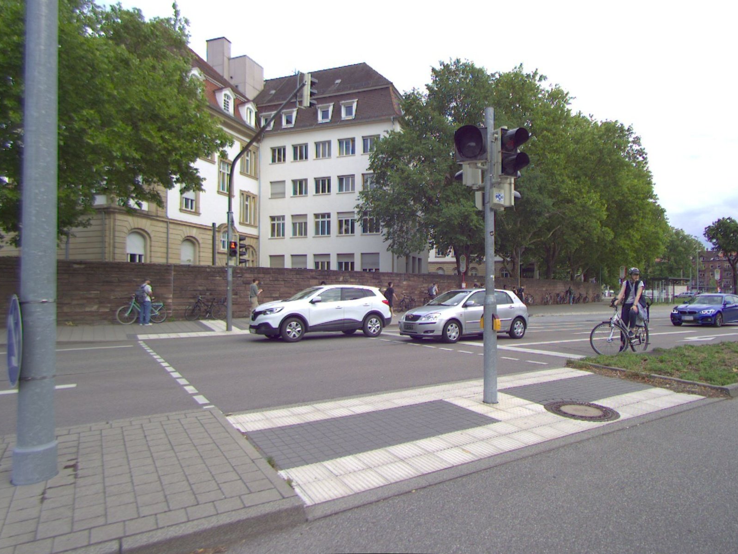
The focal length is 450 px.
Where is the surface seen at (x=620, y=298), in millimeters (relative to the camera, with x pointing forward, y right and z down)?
(9636, 5430, 459)

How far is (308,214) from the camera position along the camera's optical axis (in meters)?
40.8

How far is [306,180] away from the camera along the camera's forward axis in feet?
134

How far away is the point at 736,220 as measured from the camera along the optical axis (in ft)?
193

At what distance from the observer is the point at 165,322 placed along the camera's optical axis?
17.3 m

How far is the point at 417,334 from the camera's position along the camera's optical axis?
43.2 feet

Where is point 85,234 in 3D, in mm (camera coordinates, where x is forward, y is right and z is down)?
(29354, -17948, -2585)

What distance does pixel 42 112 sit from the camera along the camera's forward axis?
306cm

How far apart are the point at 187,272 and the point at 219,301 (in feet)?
5.68

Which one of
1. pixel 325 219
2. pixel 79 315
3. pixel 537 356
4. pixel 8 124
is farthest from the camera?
pixel 325 219

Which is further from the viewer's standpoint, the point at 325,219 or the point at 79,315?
the point at 325,219

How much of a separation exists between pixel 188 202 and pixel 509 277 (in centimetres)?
2692

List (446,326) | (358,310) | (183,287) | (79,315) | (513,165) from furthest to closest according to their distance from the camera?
(183,287), (79,315), (358,310), (446,326), (513,165)

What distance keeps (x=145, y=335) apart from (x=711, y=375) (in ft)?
46.9

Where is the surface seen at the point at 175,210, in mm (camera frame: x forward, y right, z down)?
(33910, -14239, -4718)

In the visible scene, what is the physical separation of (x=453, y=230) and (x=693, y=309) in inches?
479

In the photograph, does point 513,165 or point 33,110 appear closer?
point 33,110

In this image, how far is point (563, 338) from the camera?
40.0 ft

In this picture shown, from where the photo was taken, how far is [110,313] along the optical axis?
57.9 ft

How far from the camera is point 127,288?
1800 cm

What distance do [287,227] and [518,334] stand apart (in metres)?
31.3

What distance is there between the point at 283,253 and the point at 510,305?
101 ft

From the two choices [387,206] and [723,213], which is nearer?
[387,206]
